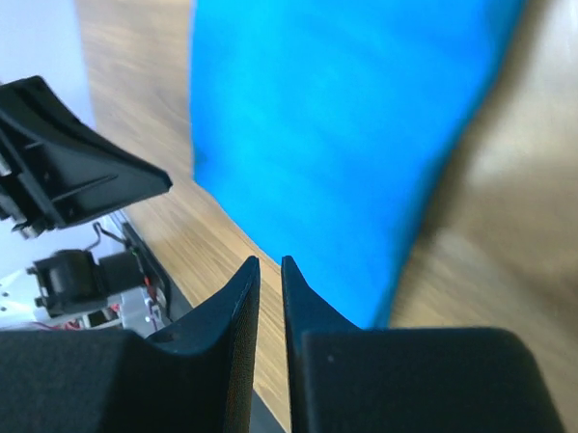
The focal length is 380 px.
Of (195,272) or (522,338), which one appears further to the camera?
(195,272)

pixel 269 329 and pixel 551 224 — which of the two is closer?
pixel 551 224

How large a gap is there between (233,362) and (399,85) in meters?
0.118

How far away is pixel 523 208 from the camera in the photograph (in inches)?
5.06

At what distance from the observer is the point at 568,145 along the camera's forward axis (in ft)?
0.373

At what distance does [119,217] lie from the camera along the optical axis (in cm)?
61.9

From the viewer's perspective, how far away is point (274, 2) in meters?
0.190

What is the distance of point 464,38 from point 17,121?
26.2cm

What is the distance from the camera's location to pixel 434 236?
0.523 ft

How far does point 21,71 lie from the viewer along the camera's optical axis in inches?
23.63

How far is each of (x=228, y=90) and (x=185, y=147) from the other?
4.51 inches

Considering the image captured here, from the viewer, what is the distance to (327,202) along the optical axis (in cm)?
20.0

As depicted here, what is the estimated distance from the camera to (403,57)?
14.1cm

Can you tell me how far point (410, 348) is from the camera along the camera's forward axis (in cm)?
3.3

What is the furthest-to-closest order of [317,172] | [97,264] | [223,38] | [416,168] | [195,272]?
[97,264] → [195,272] → [223,38] → [317,172] → [416,168]

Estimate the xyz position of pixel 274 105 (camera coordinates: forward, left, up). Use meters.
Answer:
(0.213, 0.008, 0.062)

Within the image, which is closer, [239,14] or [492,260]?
[492,260]

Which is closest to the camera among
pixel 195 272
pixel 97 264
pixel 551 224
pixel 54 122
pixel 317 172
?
pixel 551 224

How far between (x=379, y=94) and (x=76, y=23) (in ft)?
1.933

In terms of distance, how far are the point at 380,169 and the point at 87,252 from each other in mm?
501

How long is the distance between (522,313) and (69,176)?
0.283 metres

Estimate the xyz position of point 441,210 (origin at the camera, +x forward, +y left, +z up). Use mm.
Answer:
(153, -61, 2)

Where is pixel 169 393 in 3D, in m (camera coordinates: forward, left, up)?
(0.049, 0.016, -0.023)
